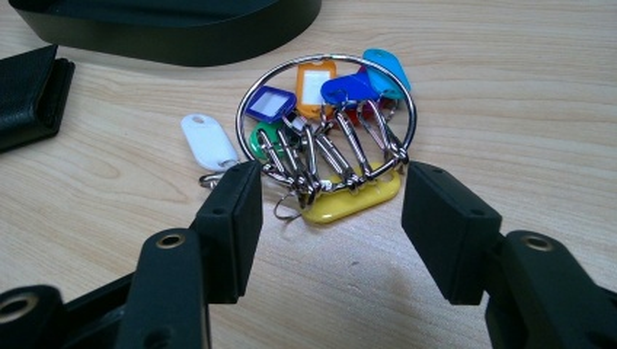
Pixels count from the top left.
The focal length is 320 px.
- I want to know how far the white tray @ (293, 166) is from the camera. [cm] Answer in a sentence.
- I can't answer that: there isn't a white tray in the photo.
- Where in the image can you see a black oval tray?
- (181, 37)
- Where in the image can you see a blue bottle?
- There isn't a blue bottle in this view.
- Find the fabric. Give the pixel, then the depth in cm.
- I can't spot any fabric.
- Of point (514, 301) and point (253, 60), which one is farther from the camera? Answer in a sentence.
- It would be point (253, 60).
